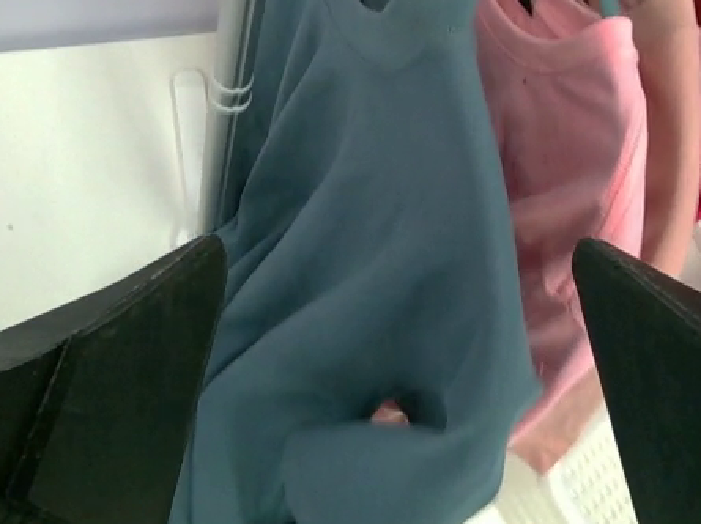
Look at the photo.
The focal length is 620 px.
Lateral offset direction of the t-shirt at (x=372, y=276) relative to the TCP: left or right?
Left.
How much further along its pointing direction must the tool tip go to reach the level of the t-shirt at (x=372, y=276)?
Approx. 6.5 cm.
